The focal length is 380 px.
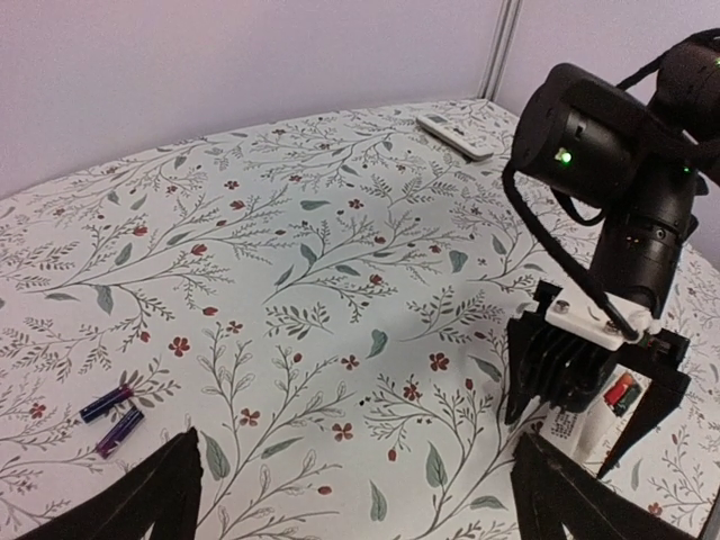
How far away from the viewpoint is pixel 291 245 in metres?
0.355

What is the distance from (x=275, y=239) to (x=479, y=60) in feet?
2.147

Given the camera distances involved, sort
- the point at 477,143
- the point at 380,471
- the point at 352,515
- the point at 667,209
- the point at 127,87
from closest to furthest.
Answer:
the point at 667,209 → the point at 352,515 → the point at 380,471 → the point at 127,87 → the point at 477,143

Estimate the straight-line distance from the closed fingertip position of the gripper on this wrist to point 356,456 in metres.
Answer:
0.150

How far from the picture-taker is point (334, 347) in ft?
0.929

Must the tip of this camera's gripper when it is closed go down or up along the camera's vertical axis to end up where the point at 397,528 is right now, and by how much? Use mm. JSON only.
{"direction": "down", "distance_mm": 107}

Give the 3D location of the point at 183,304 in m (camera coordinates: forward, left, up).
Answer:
(0.291, 0.141, -0.032)

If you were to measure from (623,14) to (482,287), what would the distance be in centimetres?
61.6

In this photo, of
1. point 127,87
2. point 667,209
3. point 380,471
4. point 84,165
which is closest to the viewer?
point 667,209

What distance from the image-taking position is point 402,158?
0.501 m

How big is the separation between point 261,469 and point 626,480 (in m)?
0.273

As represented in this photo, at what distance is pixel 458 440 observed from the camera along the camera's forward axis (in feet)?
0.786

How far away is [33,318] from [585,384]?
1.367 ft

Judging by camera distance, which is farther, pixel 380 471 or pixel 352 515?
pixel 380 471

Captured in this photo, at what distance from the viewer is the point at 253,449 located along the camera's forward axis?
220 mm

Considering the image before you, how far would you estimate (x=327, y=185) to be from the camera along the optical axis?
17.03 inches

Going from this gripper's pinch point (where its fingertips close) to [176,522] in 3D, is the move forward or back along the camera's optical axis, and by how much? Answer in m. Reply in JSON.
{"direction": "back", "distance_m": 0.018}

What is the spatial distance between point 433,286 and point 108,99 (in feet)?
1.469

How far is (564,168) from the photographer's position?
0.576 feet

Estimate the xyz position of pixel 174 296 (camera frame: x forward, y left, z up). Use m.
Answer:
(0.295, 0.151, -0.026)

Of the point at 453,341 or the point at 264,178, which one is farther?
the point at 264,178

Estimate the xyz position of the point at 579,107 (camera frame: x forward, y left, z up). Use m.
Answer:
(0.163, -0.114, 0.080)

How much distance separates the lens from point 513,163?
0.669 ft

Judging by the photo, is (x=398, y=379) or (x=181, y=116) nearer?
(x=398, y=379)

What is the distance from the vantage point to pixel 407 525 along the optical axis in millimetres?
195

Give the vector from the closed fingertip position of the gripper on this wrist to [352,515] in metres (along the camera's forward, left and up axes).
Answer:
(0.104, 0.003, -0.099)

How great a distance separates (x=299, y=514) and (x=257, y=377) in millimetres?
100
